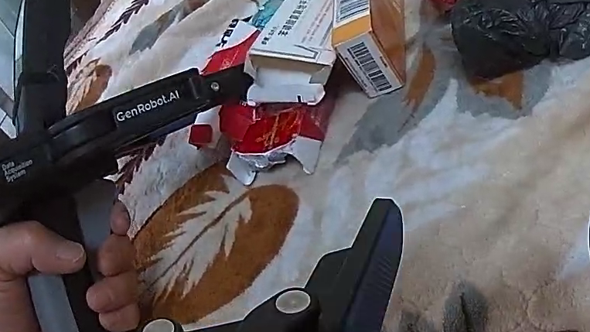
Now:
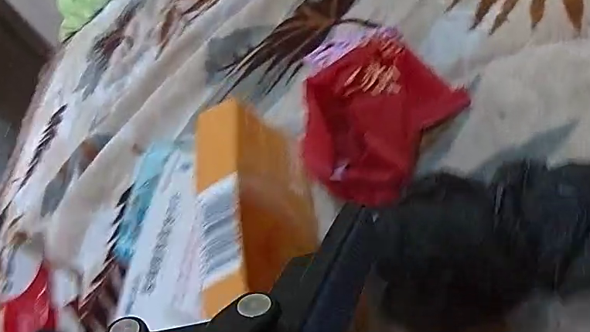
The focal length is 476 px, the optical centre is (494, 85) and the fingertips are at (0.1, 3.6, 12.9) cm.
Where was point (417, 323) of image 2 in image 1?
[466, 76]
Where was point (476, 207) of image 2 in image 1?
out of view
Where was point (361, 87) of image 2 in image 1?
out of view
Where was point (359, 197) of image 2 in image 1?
out of view
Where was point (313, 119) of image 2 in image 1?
out of view
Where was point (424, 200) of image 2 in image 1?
out of view
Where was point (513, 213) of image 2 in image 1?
[542, 1]
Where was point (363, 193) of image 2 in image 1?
out of view
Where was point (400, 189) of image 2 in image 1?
out of view
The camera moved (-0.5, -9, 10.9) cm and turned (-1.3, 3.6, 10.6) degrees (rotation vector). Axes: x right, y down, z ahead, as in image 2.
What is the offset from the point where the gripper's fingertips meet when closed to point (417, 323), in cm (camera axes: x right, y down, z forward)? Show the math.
Same point in image 1: (466, 76)
Lens distortion: too large to triangulate
Depth by eye ~ 13.7 cm
Right of the camera ~ -2.4 cm
Down from the camera ~ 7.6 cm
Offset = (right, down, depth) - fingertips = (-2.4, 7.6, 13.7) - (0.1, 3.6, 12.9) = (-2.5, 4.0, 0.8) cm
Would closing now pinch that exact spot? no
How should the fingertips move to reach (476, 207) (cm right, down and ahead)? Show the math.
Same point in image 1: out of view, so can't triangulate
Depth by eye ~ 13.8 cm
Right of the camera = (x - centre x) * depth / focal length = (476 - 494) * 13.8 / 476 = -0.5 cm
Down from the camera = (y - centre y) * depth / focal length = (207 - 85) * 13.8 / 476 = 3.5 cm
Offset = (right, down, depth) - fingertips = (-0.5, 3.5, 13.8) - (0.1, 3.6, 12.9) = (-0.6, -0.1, 0.9) cm
Would closing now pinch that exact spot? maybe
